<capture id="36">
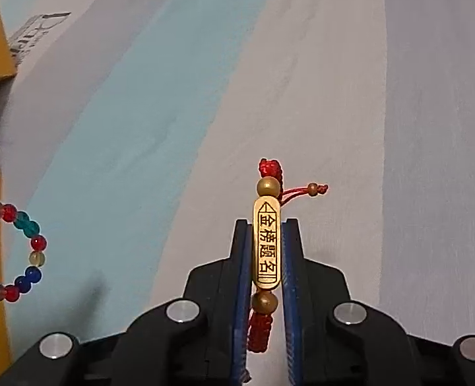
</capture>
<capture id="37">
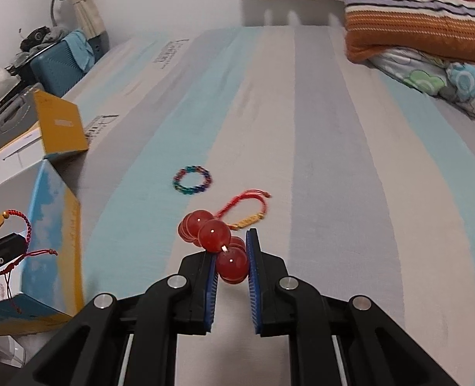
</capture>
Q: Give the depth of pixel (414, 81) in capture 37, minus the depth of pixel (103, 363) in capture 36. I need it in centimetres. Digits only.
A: 46.0
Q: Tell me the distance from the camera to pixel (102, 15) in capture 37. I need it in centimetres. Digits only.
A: 91.2
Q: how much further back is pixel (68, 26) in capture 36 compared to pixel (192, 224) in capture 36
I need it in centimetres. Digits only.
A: 23.9
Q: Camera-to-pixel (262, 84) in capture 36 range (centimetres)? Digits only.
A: 37.6
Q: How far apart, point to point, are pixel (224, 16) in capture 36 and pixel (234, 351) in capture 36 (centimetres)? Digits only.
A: 45.8
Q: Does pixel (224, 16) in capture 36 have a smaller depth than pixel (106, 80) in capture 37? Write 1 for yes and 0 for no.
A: 1
